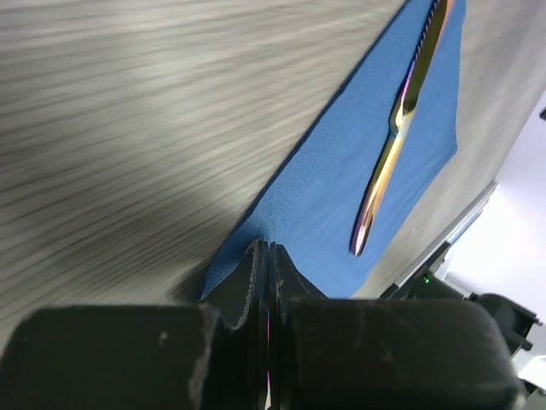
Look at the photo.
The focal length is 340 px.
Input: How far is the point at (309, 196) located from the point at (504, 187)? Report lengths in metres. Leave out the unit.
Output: 0.665
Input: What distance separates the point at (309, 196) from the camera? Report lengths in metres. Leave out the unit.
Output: 0.160
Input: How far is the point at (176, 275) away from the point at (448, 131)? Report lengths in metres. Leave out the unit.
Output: 0.235
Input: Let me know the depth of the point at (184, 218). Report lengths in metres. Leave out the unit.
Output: 0.112
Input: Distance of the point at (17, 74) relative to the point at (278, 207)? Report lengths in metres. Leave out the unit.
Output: 0.101
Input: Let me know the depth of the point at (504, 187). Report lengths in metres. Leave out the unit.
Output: 0.657
